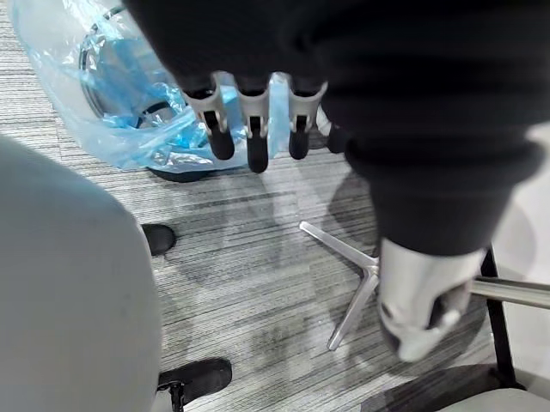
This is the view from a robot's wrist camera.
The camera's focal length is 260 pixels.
what depth is the grey carpet at (257, 257) at
Use centimetres. Roughly is fine. Use a full sentence.

The grey carpet at (257, 257) lies at roughly 61 cm from the camera.

is pixel (314, 383) closer than 40 cm to the camera
Return a boolean.

False

How far away does pixel (57, 20) sit from the point where this was shot? Use centimetres. Roughly is fine. Use a full sentence.

From the viewpoint of this photo, pixel (57, 20) is 26 cm away.

Checking: how far is pixel (55, 94) from my camera right now? Use centimetres. Roughly is fine. Use a full sentence.

In this image, the depth of pixel (55, 94) is roughly 26 cm.

Find the depth of pixel (249, 251). Use centimetres. Roughly is fine. Tell me briefly.

In camera coordinates, pixel (249, 251) has a depth of 60 cm.

Estimate how far from the lens pixel (273, 352) is. Use centimetres. Roughly is fine. Tell me briefly.

Pixel (273, 352) is at a depth of 60 cm.

Estimate depth: pixel (223, 332). Use centimetres. Roughly is fine. Use a full sentence.

Relative to the camera, pixel (223, 332) sits at a depth of 57 cm.

